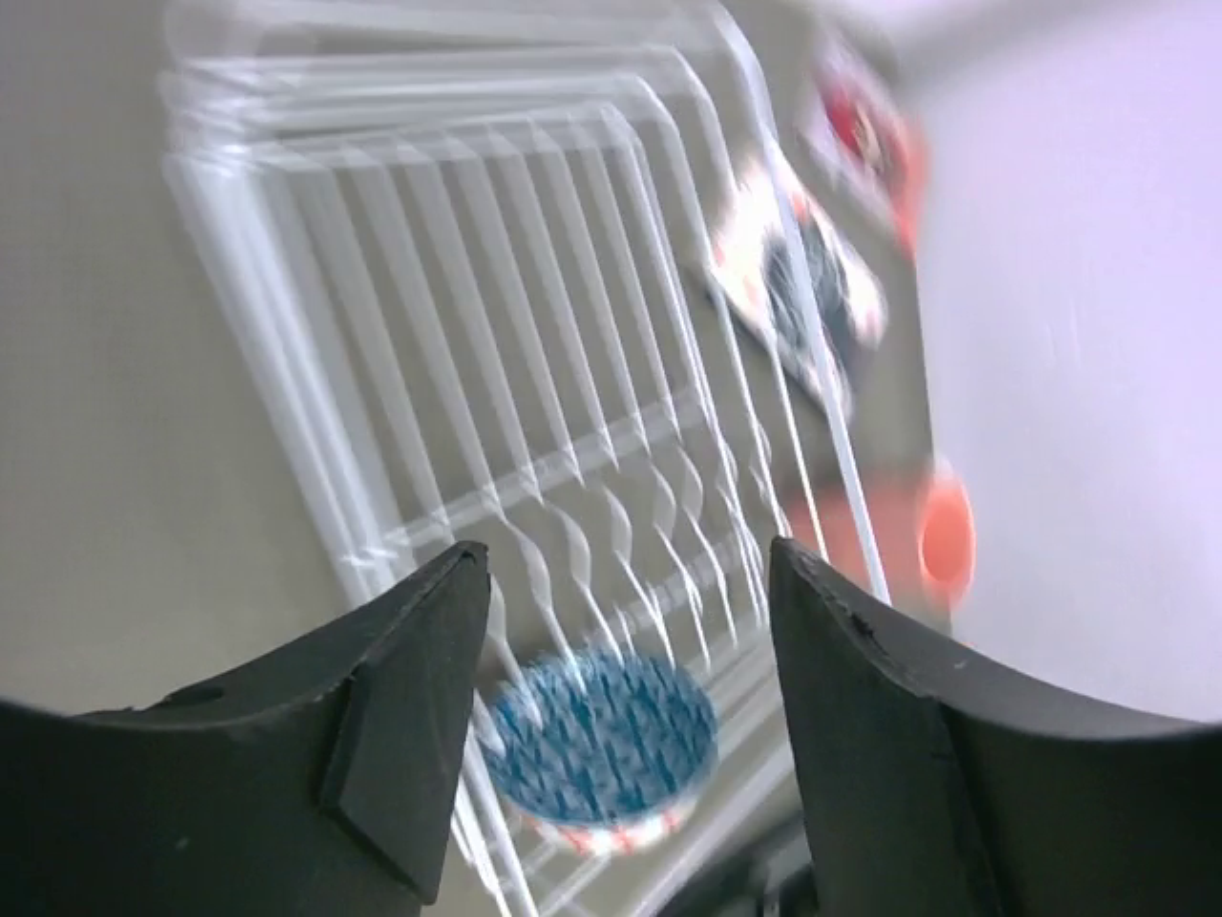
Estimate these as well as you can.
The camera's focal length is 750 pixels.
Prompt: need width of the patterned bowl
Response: 0.118 metres

